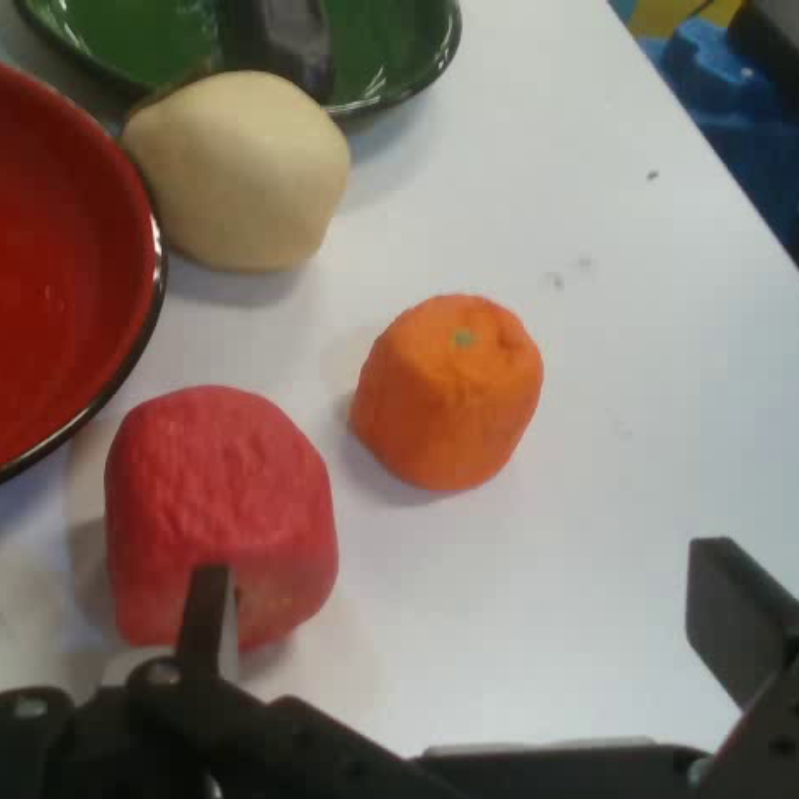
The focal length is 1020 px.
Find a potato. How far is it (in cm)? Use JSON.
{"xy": [243, 162], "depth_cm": 37.2}
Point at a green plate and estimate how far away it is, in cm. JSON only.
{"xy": [395, 46], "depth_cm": 53.2}
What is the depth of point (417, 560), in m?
0.344
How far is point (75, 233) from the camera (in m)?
0.392
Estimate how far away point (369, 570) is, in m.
0.338
